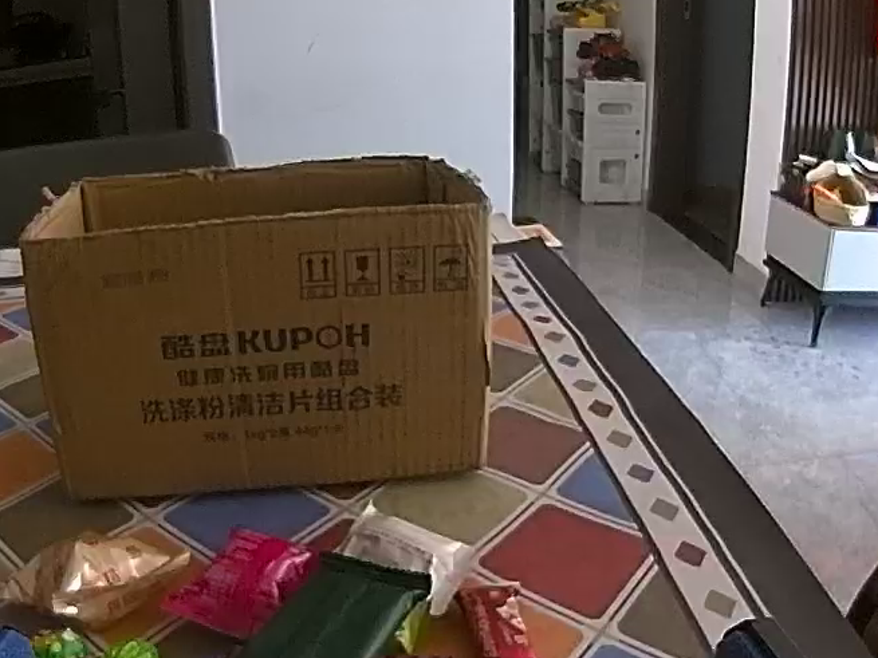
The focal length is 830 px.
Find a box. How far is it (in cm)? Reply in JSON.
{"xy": [256, 341], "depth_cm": 40.0}
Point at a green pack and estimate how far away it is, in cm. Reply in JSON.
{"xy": [317, 642], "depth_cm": 30.3}
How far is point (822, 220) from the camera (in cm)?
216.4
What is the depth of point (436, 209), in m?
0.381
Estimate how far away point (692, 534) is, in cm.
39.5
